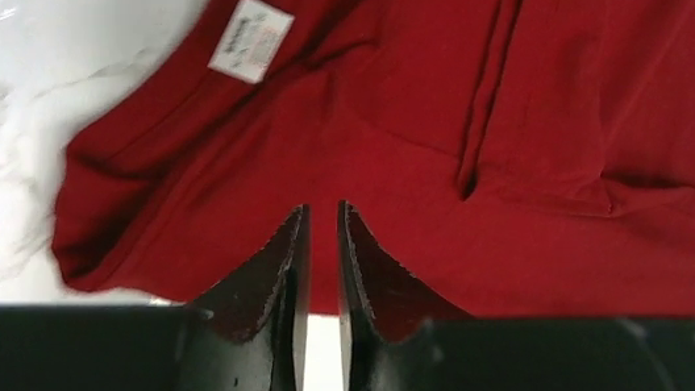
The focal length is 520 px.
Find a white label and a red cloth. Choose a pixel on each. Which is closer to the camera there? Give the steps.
White label: pixel (257, 29), depth ≈ 17.8 cm
Red cloth: pixel (506, 73), depth ≈ 22.6 cm
Comparison: 17.8 < 22.6
Closer: white label
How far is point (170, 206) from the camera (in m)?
0.19
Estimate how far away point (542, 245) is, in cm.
30.1
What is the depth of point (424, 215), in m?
0.25
